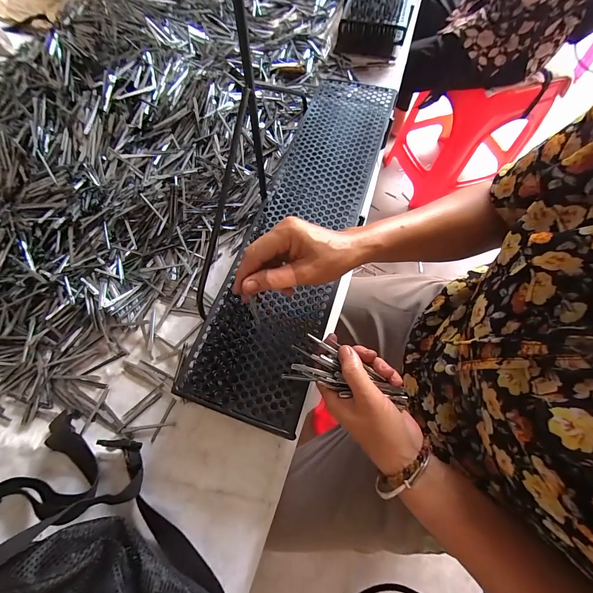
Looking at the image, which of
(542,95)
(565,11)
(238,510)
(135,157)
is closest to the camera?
(238,510)

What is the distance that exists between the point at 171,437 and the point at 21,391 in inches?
8.58

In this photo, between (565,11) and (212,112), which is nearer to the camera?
(212,112)

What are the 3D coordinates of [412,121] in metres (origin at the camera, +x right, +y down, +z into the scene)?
(0.473, -0.720, 1.179)

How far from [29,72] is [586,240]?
2.496ft

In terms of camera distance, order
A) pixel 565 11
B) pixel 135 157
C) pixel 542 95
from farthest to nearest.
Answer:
pixel 542 95, pixel 565 11, pixel 135 157

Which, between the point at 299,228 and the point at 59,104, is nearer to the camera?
the point at 299,228

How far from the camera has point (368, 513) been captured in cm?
40.4

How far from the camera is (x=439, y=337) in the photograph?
37.0 cm

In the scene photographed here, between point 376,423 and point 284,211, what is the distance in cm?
30.1

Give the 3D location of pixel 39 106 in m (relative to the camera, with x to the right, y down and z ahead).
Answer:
(-0.396, -0.294, 0.426)

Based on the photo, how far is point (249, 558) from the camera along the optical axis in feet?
1.032

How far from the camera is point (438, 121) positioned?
1.346 metres

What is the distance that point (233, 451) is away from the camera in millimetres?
351

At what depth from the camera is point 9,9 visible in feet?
2.405

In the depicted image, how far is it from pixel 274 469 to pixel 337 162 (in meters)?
0.442

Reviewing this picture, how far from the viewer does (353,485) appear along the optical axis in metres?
0.420

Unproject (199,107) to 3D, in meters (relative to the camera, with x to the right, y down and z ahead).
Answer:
(-0.171, -0.333, 0.493)

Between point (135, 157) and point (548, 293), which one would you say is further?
point (135, 157)

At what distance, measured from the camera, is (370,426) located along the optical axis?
0.850 ft

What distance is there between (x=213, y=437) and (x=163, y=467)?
6.6cm

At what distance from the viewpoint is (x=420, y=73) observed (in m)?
0.895

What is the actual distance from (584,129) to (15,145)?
67.5cm
